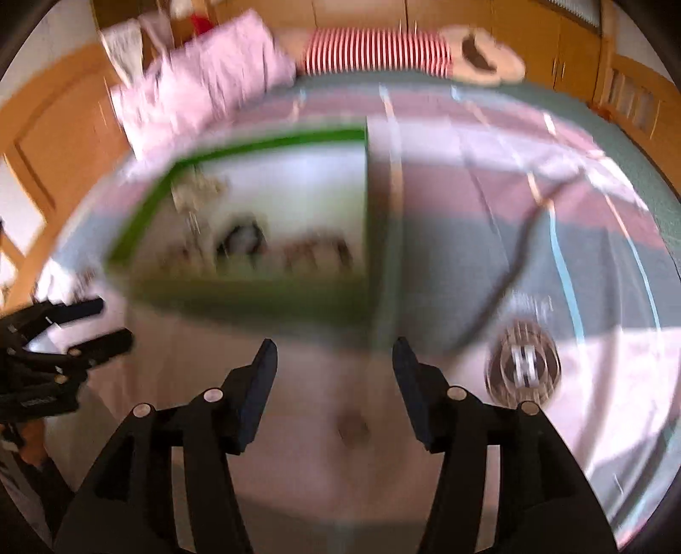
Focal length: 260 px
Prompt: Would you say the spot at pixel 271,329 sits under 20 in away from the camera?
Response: Yes

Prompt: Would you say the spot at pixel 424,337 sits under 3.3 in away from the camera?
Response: No

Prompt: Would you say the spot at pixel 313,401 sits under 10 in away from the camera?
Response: Yes

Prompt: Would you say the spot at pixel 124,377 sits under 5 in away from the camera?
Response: No

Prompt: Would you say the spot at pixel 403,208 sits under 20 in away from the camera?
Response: Yes

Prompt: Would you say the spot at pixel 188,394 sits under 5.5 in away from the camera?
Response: No

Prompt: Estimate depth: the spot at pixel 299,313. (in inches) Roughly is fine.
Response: 8 in

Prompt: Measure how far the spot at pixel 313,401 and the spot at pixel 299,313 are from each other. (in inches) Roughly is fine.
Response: 3 in

